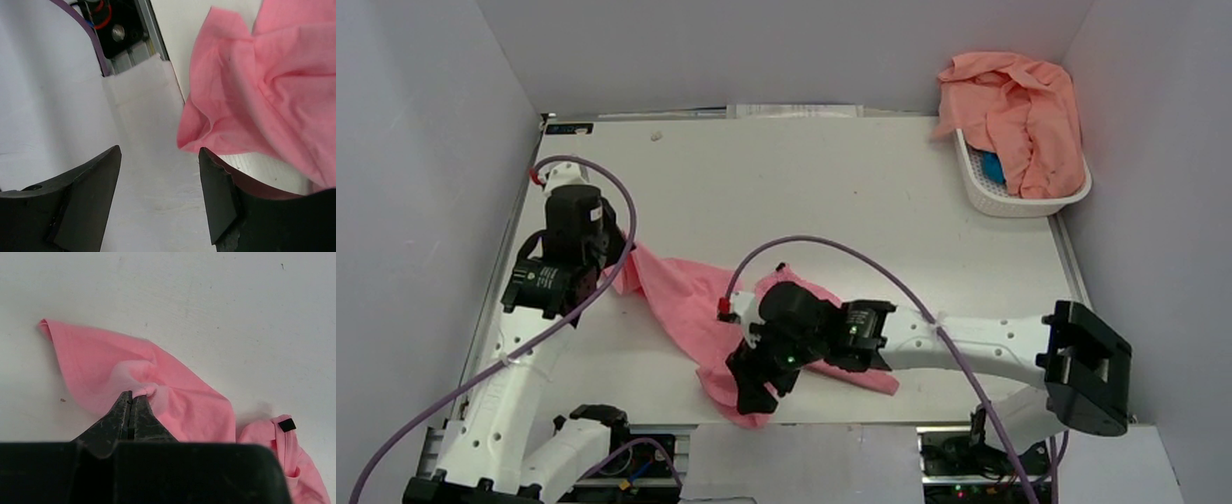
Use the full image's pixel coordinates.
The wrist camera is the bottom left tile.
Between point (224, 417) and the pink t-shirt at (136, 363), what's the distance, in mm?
~149 mm
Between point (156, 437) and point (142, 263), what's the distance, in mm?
~340 mm
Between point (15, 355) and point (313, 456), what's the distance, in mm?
~483 mm
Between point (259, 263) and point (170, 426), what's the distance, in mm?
~299 mm
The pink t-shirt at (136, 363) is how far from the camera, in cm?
It's 33.9 cm away.
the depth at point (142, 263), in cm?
Roughly 37.0 cm from the viewpoint.
